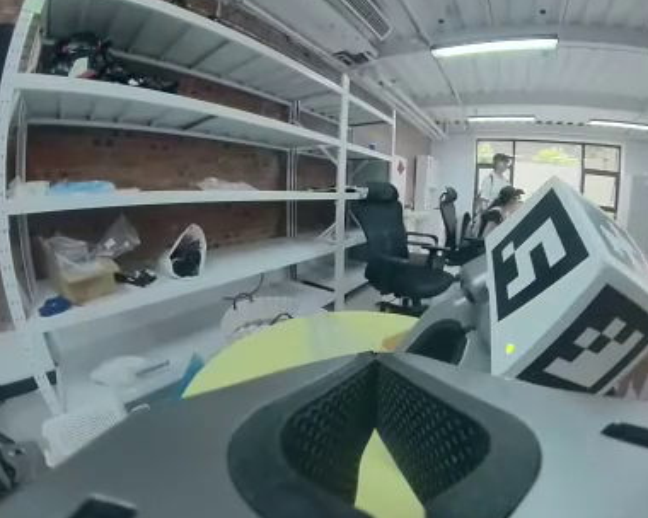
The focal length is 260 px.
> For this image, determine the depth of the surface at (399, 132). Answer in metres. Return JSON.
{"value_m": 4.28}
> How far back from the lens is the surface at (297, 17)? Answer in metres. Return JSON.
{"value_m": 1.72}
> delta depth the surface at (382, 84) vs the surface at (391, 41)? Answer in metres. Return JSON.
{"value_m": 0.58}
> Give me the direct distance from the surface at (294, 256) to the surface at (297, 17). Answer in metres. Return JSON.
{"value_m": 2.07}
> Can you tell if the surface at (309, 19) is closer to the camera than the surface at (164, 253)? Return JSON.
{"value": false}
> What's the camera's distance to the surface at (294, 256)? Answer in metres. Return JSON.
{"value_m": 1.77}
